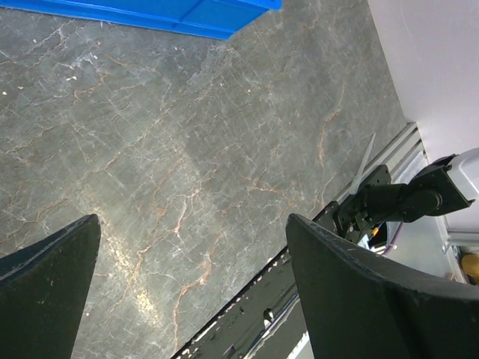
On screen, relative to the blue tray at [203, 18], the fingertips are lower.
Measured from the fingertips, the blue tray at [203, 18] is 27.9 centimeters away.
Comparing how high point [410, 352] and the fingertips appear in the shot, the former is lower.
